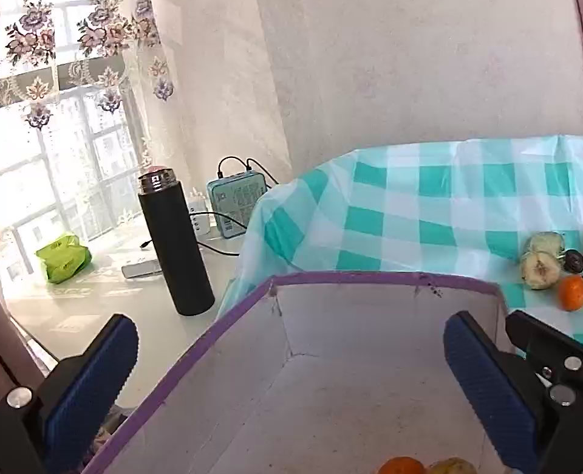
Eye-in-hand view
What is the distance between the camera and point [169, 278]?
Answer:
About 53.3 cm from the camera.
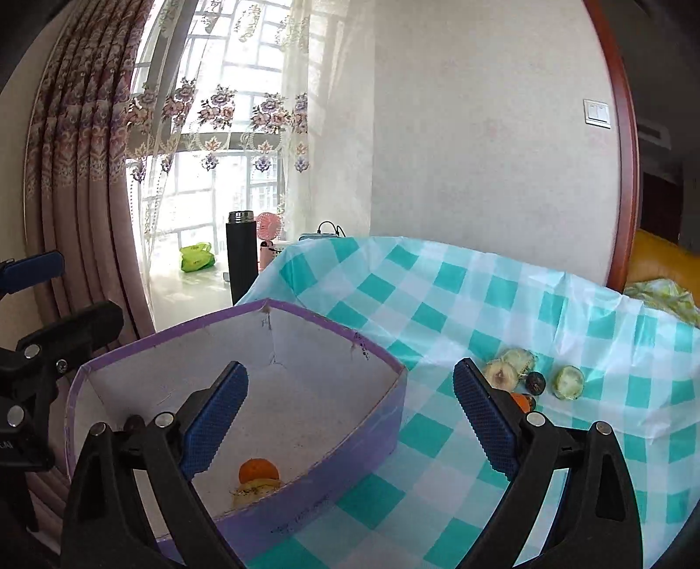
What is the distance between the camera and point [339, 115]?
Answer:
About 87.0 cm from the camera.
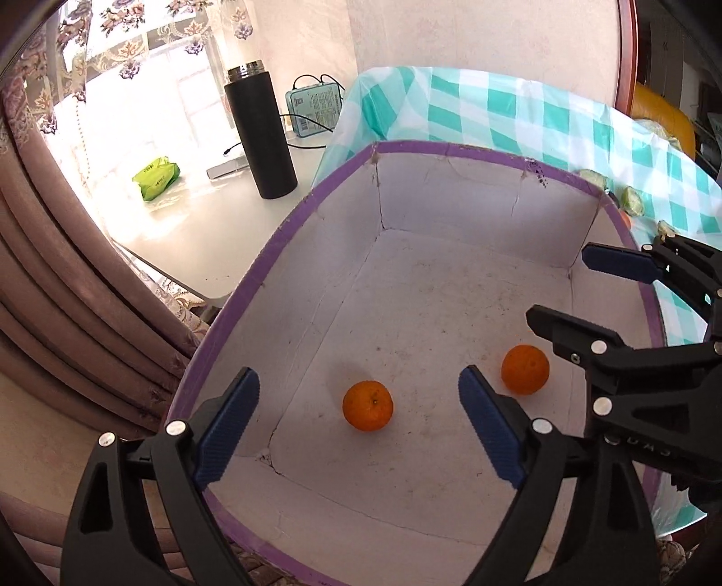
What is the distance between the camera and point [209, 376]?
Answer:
About 13.6 cm from the camera.
